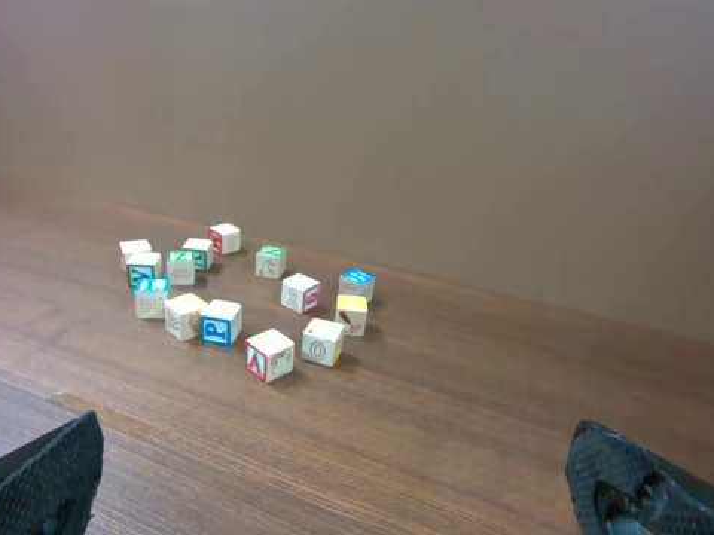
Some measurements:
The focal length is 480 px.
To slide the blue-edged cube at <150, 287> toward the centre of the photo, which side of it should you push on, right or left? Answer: Left
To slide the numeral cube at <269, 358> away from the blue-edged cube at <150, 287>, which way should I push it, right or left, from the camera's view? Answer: Right
